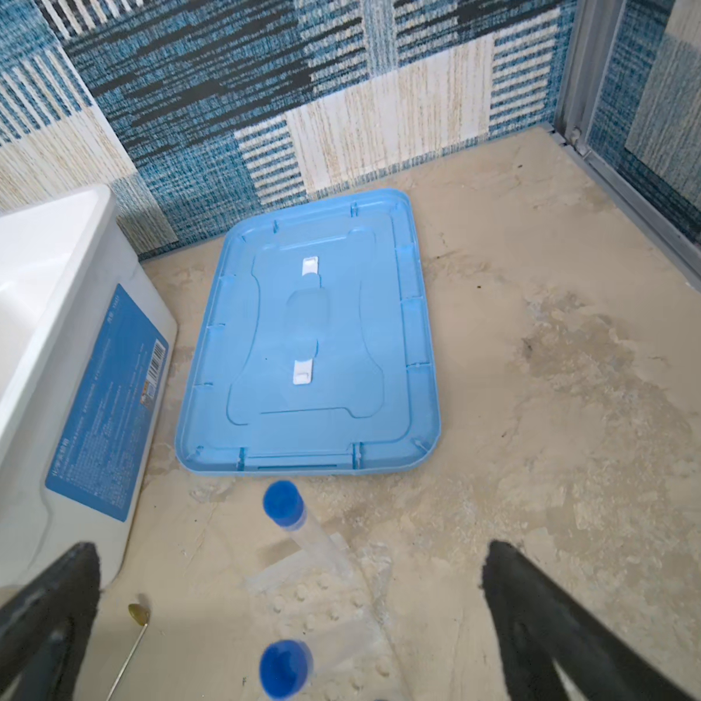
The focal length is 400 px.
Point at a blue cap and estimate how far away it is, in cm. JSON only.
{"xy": [284, 663], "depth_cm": 14.0}
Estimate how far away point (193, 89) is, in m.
0.472
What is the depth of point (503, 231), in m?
0.424
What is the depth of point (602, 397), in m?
0.307
